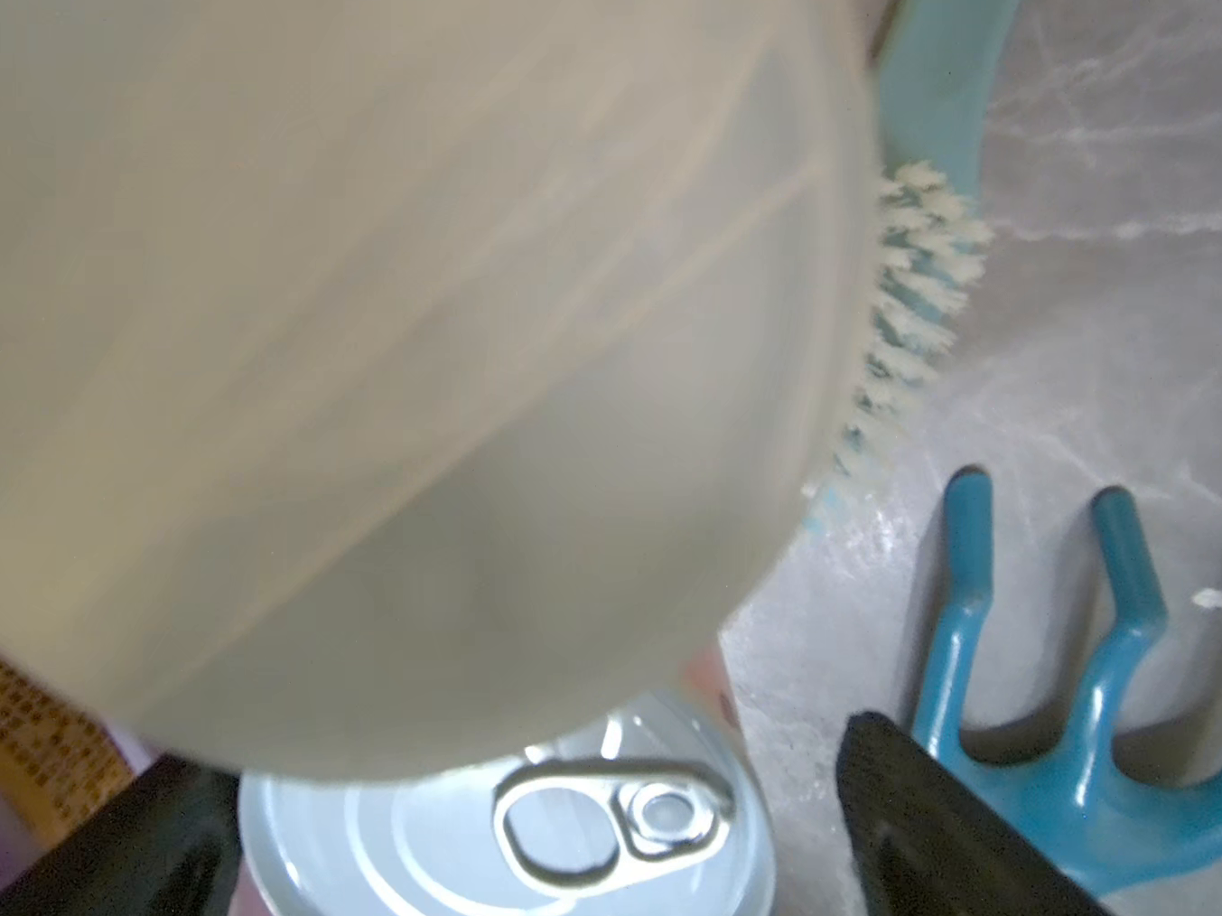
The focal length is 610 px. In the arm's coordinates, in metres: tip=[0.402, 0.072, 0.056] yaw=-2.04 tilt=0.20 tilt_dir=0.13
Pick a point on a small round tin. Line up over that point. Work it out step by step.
Small round tin: pixel (611, 831)
Spot straight below the gripper: (538, 742)
Offset right in the image ≈ 0.011 m
Offset up in the image ≈ -0.007 m
Image right, in the arm's axes = (cos(yaw), sin(yaw)) = (cos(-2.04), sin(-2.04)) = (-0.452, -0.892)
Image up, in the arm's axes = (-sin(yaw), cos(yaw)) = (0.892, -0.452)
Move = offset right × image right + offset up × image up = 0.011 × (-0.452, -0.892) + (-0.007) × (0.892, -0.452) = (-0.011, -0.007) m
Goal = tip + move = (0.402, 0.072) + (-0.011, -0.007) = (0.391, 0.065) m
Length of the move = √((-0.011)² + (-0.007)²) = 0.013 m
Lined up to begin with (within 0.02 m)? 0.013 < 0.02, so yes
